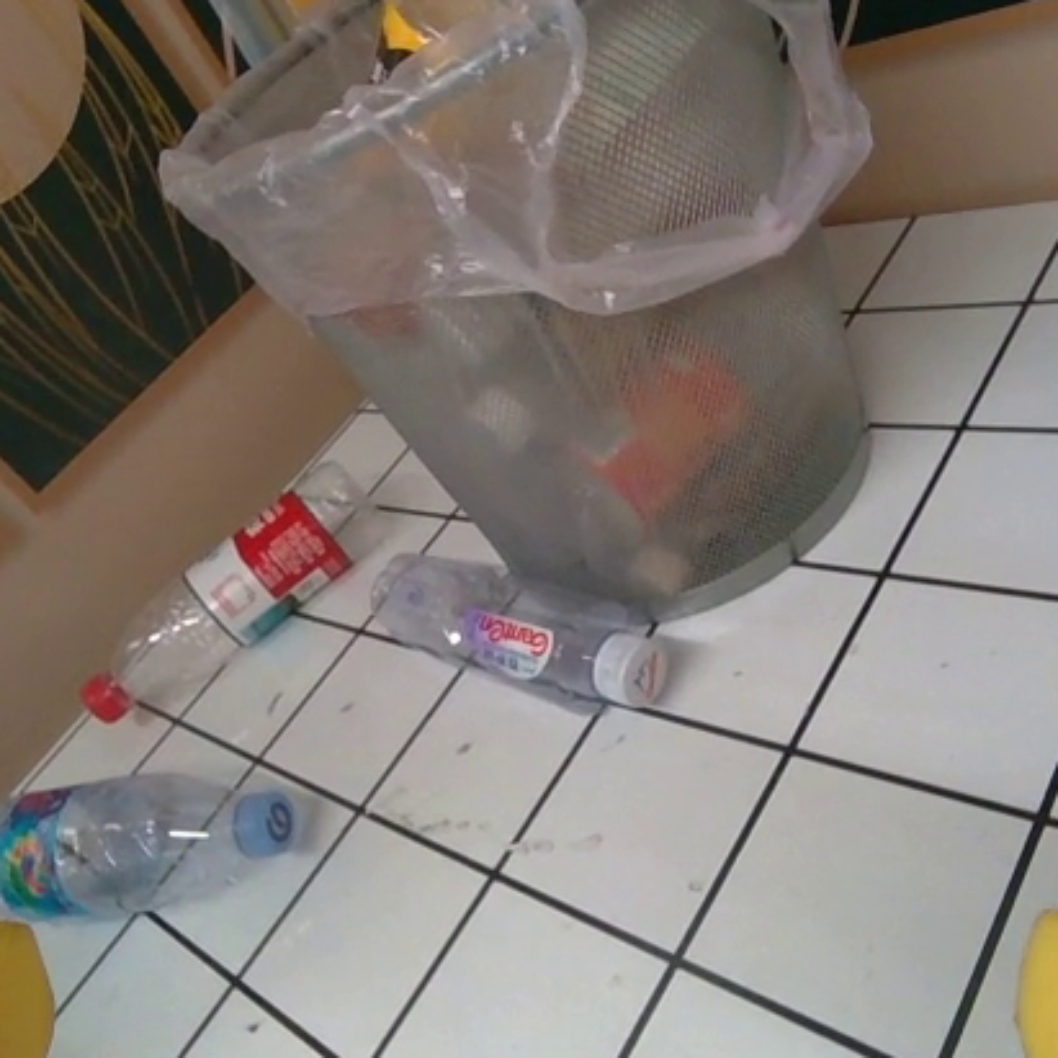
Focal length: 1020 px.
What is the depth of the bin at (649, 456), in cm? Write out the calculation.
Physical size ≈ 21.0 cm
Opposite edges: (398, 428), (788, 69)
Apparent size = √((788 − 398)² + (428 − 69)²) = 530 px
Distance = focal length × physical size ÷ apparent size = 1020 × 21.0 ÷ 530 = 40.4 cm
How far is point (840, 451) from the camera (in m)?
0.492
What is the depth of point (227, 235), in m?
0.371
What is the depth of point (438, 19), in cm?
33.5
